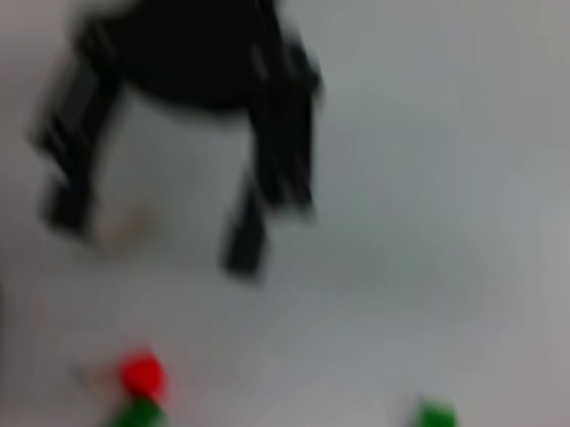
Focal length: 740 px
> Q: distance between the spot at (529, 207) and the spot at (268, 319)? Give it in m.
approx. 0.156 m
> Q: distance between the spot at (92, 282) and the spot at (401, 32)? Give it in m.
approx. 0.247 m
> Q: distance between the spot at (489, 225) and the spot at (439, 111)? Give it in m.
approx. 0.079 m
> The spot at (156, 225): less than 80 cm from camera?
yep
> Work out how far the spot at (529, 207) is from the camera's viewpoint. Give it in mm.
approx. 398 mm
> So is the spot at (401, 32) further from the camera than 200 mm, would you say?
yep
